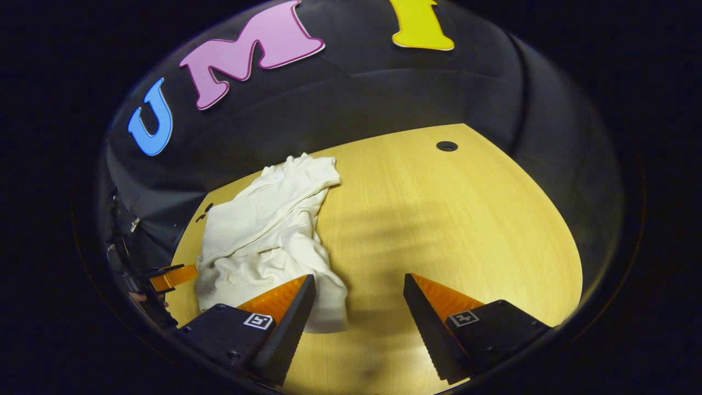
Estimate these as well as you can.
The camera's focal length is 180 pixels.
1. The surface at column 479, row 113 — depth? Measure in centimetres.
37.2 cm
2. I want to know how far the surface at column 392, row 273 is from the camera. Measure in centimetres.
21.6 cm
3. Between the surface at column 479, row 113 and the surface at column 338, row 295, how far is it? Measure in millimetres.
629 mm
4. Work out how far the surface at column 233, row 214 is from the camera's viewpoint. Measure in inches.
14.9 in
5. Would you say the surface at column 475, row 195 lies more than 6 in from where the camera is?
yep
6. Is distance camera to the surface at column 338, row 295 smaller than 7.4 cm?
nope
